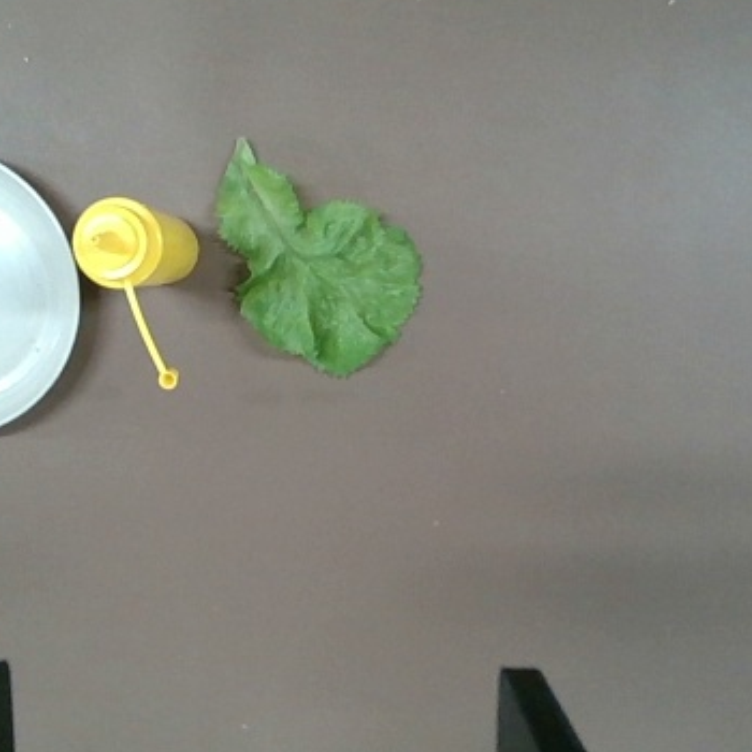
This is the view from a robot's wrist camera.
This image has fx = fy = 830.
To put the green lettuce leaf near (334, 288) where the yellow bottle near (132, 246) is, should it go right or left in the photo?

left

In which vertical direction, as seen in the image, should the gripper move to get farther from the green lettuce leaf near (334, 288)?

down

